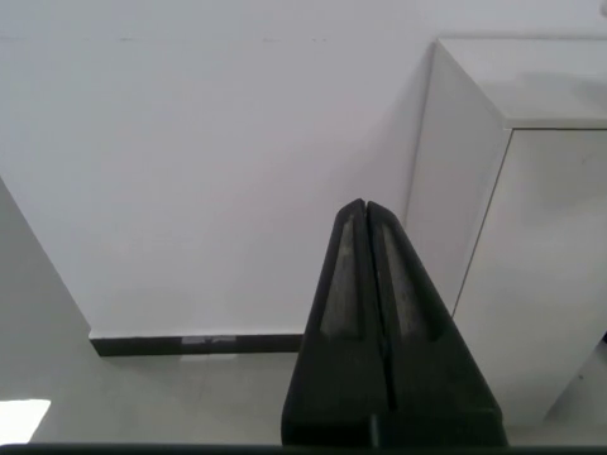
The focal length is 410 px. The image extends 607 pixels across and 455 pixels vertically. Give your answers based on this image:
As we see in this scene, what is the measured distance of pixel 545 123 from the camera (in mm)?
293

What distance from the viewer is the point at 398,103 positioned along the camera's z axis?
19.52 inches

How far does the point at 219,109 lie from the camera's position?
0.51 m

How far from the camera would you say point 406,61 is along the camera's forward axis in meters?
0.47

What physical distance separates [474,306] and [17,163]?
590mm

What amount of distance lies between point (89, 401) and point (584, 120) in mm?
835

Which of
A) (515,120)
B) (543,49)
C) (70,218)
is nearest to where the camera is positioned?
(515,120)

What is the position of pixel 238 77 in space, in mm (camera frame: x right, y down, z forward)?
(-75, -173, 484)

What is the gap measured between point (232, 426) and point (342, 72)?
58.1 centimetres

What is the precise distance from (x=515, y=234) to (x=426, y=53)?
236mm

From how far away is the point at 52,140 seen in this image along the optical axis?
53.7cm

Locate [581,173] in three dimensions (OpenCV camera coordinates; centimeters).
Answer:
(22.4, -4.4, 31.6)

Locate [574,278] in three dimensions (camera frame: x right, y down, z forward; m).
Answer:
(0.269, 0.051, 0.387)

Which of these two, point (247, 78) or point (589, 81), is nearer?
point (589, 81)

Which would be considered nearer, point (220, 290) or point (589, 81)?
point (589, 81)

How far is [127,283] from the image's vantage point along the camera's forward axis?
692mm

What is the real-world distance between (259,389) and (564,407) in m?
0.50

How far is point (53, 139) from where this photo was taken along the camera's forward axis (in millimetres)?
535

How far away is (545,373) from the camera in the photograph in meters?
0.49

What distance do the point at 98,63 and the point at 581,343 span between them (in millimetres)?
639

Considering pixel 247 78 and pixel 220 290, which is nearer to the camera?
pixel 247 78

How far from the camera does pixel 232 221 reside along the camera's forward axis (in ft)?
1.99

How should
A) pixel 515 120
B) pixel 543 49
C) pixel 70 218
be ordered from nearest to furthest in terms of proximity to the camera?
pixel 515 120
pixel 543 49
pixel 70 218
